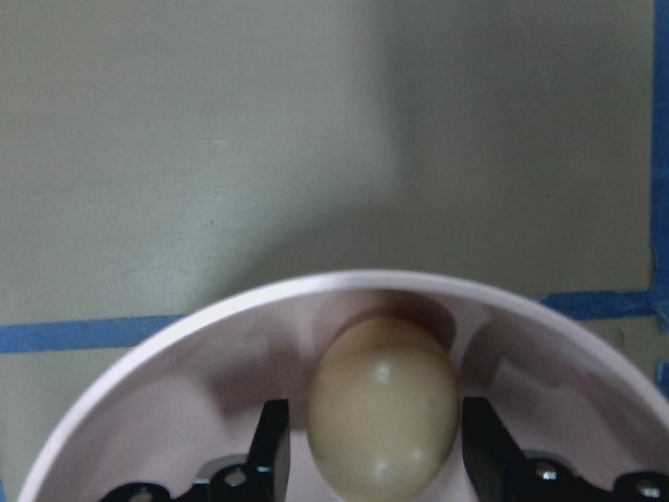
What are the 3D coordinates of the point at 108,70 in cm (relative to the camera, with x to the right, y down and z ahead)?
(-7.3, -5.8, 15.3)

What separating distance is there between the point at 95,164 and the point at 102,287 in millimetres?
40

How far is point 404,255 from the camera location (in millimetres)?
161

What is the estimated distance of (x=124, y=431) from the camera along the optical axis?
0.15m

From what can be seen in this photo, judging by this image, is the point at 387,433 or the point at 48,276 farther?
the point at 48,276

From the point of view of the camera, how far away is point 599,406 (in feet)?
0.54

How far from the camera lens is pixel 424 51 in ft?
0.50

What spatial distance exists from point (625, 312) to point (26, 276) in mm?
202

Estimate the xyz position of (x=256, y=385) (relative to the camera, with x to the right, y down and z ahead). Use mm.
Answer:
(-26, 43, 159)

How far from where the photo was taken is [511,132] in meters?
0.16

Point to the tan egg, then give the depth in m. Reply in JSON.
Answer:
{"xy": [382, 408], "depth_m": 0.129}

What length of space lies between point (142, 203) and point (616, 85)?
157 mm

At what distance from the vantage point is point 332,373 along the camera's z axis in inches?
5.40

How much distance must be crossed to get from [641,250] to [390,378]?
98 mm

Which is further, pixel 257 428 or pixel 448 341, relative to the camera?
pixel 448 341

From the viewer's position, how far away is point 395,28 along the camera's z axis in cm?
15.2

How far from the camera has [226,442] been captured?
160 millimetres
